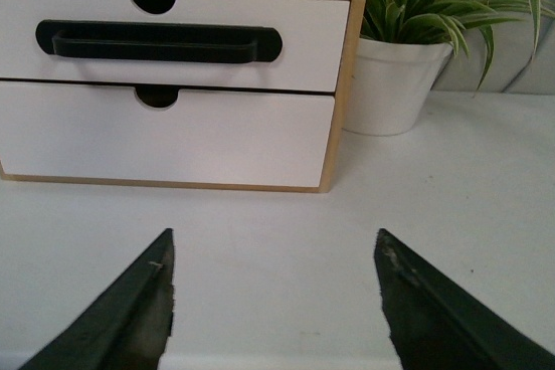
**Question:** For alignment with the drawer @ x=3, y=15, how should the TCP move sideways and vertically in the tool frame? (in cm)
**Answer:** 20 cm left, 0 cm up

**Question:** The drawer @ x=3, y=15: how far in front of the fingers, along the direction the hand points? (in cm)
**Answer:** about 26 cm

